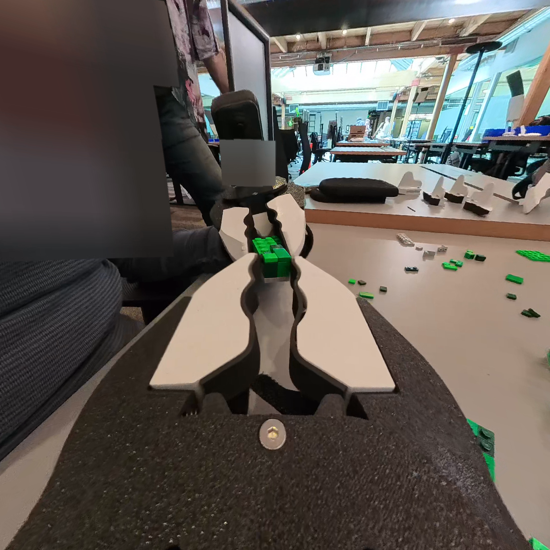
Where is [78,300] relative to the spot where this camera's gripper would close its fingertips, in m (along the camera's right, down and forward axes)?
(-0.165, 0.031, 0.050)

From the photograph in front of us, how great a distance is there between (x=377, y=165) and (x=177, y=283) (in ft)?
4.41

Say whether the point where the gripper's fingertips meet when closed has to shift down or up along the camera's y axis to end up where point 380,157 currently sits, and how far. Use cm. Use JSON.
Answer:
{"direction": "up", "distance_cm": 124.9}

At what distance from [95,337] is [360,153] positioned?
8.789 ft

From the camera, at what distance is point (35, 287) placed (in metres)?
0.16

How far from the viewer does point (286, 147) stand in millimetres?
3394

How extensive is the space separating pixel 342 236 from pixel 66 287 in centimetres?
40.6

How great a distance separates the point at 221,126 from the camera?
218 millimetres

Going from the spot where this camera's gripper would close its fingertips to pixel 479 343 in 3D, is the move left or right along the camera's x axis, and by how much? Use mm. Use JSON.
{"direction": "right", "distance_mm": 192}

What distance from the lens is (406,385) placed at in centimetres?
6.3

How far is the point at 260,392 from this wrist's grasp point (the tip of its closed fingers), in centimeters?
10.5

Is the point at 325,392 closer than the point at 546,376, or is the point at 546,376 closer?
the point at 325,392

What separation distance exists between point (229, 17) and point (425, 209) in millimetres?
600

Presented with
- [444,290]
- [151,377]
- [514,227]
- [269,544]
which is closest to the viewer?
[269,544]

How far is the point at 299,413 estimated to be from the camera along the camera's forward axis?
0.16 meters

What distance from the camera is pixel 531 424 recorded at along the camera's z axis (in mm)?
155

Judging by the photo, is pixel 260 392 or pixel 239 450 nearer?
pixel 239 450

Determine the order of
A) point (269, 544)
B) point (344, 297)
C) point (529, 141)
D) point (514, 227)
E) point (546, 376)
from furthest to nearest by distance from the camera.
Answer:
point (529, 141) > point (514, 227) > point (546, 376) > point (344, 297) > point (269, 544)

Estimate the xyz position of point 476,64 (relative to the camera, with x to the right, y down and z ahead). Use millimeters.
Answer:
(2791, -2910, 3195)

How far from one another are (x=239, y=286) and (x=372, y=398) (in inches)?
2.49

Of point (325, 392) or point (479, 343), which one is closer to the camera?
point (325, 392)

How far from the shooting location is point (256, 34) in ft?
1.99

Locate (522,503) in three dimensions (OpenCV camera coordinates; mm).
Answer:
(131, 121, 122)

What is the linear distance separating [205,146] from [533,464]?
469mm

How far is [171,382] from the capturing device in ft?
0.21

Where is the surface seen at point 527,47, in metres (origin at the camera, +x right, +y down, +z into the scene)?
(4.567, -4.116, 4.173)

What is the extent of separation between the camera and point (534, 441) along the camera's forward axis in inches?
5.78
